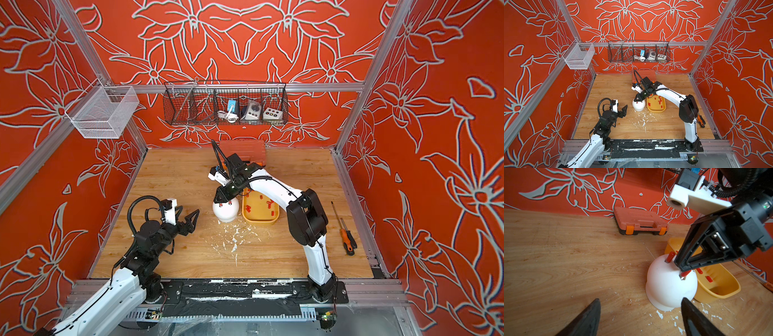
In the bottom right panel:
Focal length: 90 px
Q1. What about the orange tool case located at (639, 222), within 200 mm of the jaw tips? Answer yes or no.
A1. no

